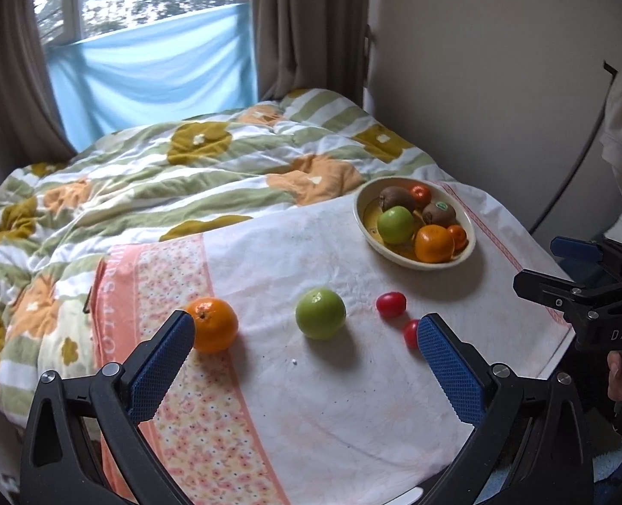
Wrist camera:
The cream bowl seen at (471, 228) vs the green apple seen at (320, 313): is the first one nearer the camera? no
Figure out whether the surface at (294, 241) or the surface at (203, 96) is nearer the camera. the surface at (294, 241)
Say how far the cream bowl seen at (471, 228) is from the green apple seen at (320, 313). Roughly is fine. 276 millimetres
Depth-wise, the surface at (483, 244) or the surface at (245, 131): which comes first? the surface at (483, 244)
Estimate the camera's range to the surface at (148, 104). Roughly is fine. 1050 millimetres
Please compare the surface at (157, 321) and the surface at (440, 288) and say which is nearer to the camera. the surface at (157, 321)
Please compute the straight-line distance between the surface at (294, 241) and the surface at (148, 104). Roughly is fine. 1326 millimetres
